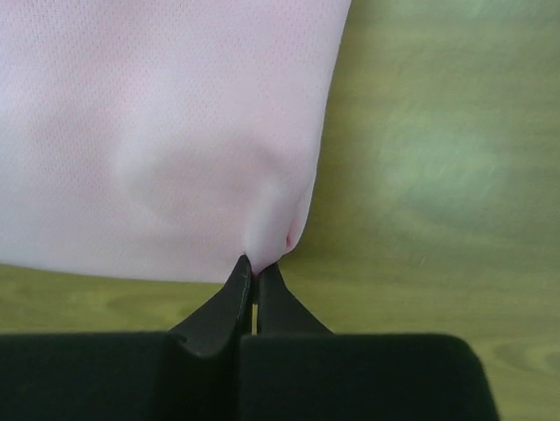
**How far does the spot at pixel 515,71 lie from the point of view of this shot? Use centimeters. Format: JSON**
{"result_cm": 11.7}

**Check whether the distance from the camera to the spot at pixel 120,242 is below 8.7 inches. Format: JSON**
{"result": true}

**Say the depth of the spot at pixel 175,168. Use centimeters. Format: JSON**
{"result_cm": 13.4}

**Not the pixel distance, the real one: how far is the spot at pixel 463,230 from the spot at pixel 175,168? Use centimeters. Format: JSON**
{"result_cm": 10.5}

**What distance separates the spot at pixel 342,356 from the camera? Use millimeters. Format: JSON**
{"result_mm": 33}

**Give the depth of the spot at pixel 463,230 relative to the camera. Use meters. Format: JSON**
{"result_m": 0.143}

